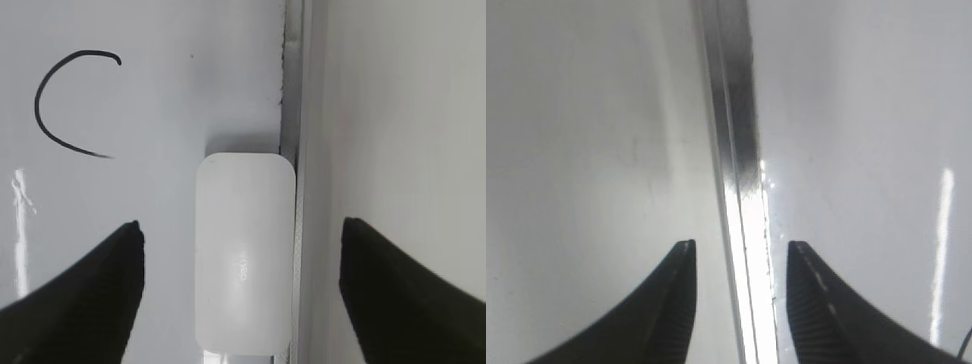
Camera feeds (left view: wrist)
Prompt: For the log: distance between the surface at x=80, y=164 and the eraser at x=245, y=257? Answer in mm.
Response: 131 mm.

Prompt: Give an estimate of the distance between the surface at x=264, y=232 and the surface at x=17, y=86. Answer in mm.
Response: 195 mm.

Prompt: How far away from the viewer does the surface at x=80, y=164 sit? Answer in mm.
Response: 262 mm.

